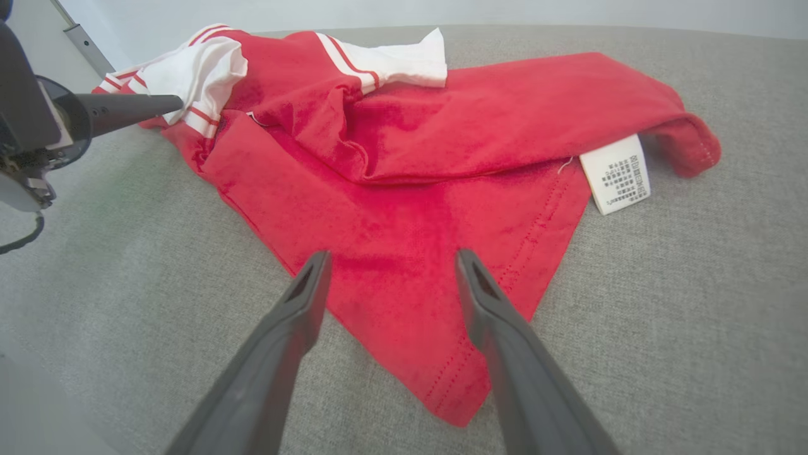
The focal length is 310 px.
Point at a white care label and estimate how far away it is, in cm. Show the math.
Pixel: (618, 172)
Endpoints: (606, 145), (630, 205)
Size in the image = sqrt((630 - 606)**2 + (205 - 145)**2) = 65 px
Actual size ~ 3.2 cm
Distance from the camera = focal length * actual size / size in the image = 310 * 3.2 / 65 = 15.3 cm
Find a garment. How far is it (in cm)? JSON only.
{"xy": [409, 170], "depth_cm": 16.1}
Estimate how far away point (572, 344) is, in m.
0.124
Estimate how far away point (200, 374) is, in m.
0.148
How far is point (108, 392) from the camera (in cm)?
15.0
